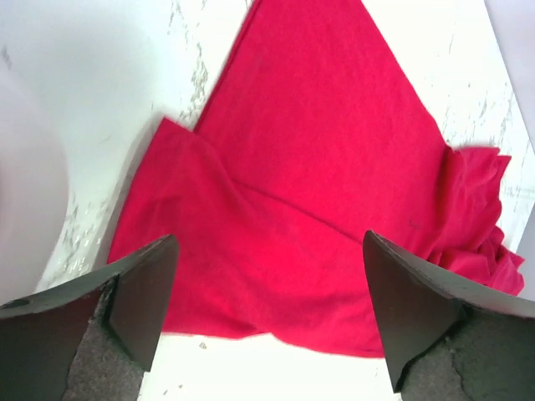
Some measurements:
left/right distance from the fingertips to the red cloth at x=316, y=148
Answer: Estimate: 4.0 centimeters to the right.
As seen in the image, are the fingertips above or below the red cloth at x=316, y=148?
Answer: The fingertips appear below the red cloth at x=316, y=148 in the image.
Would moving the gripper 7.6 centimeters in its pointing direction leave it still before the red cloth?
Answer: yes
